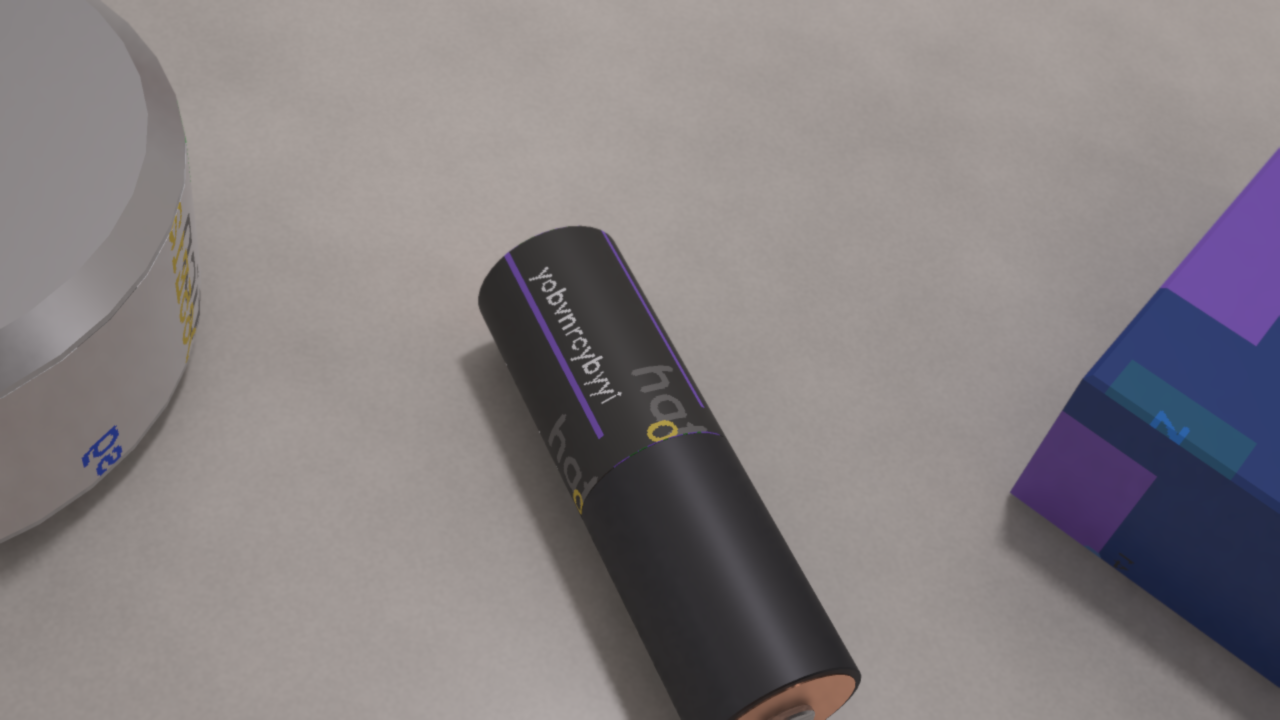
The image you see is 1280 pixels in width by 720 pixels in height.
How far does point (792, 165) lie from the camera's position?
246 millimetres

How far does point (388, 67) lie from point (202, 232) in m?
0.045

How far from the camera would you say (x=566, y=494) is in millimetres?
201

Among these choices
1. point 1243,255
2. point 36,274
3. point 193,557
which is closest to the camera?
point 36,274

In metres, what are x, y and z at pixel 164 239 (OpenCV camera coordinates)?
(-0.056, -0.014, 0.178)

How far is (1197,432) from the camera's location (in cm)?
18.7

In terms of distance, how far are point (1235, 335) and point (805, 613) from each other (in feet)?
0.237

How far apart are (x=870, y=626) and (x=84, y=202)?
4.31 inches

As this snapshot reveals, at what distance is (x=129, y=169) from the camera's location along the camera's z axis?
178 millimetres

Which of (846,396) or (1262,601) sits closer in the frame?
(1262,601)

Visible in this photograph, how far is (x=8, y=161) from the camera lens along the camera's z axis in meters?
0.176

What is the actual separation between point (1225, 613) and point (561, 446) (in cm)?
8.9

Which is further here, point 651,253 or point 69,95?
point 651,253

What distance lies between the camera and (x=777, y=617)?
0.171m

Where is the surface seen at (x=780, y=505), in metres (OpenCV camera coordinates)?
(0.019, 0.020, 0.206)

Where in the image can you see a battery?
(661, 488)

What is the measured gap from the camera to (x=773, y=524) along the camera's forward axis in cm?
18.3

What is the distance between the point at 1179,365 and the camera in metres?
0.194
